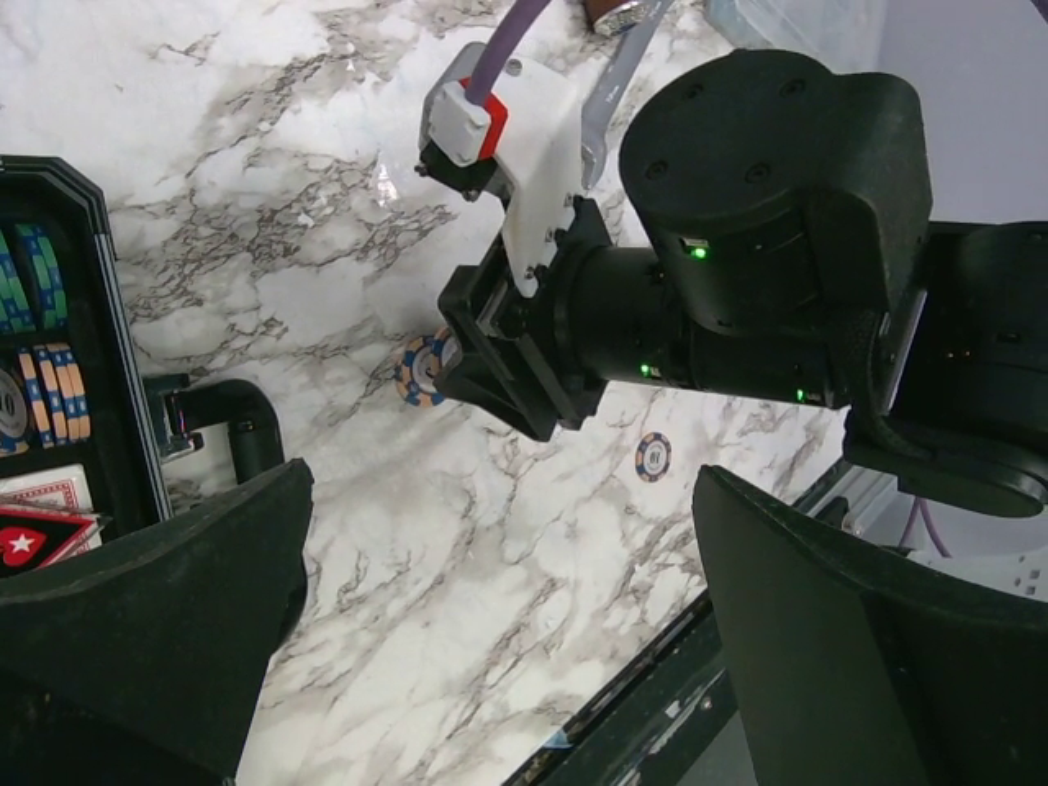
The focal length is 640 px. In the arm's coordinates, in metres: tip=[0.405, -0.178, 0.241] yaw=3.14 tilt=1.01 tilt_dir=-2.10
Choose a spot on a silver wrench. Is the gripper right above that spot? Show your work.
Silver wrench: at (616, 74)
Where the gripper would land: (256, 422)
Gap right in the picture ≈ 0.247 m
Gap up in the picture ≈ 0.230 m
Picture right, in the arm's axes = (cos(yaw), sin(yaw)) = (cos(3.14), sin(3.14)) = (-1.000, 0.002)
Picture up, in the arm's axes = (-sin(yaw), cos(yaw)) = (-0.002, -1.000)
Move = gap right * picture right + gap up * picture up = 0.247 * (-1.000, 0.002) + 0.230 * (-0.002, -1.000) = (-0.247, -0.230) m
New position = tip + move = (0.405, -0.178) + (-0.247, -0.230) = (0.158, -0.408) m
Length of the move = sqrt((-0.247)^2 + (-0.230)^2) = 0.338 m
Lined up (within 0.02 m)? 0.338 >= 0.02, so no
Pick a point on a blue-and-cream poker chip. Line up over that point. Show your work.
Blue-and-cream poker chip: at (652, 451)
Where the gripper would land: (256, 422)
Gap right in the picture ≈ 0.309 m
Gap up in the picture ≈ -0.043 m
Picture right, in the arm's axes = (cos(yaw), sin(yaw)) = (cos(3.14), sin(3.14)) = (-1.000, 0.002)
Picture up, in the arm's axes = (-sin(yaw), cos(yaw)) = (-0.002, -1.000)
Move = gap right * picture right + gap up * picture up = 0.309 * (-1.000, 0.002) + (-0.043) * (-0.002, -1.000) = (-0.309, 0.044) m
New position = tip + move = (0.405, -0.178) + (-0.309, 0.044) = (0.096, -0.134) m
Length of the move = sqrt((-0.309)^2 + 0.044^2) = 0.312 m
Lined up before moving (within 0.02 m)? 0.312 >= 0.02, so no
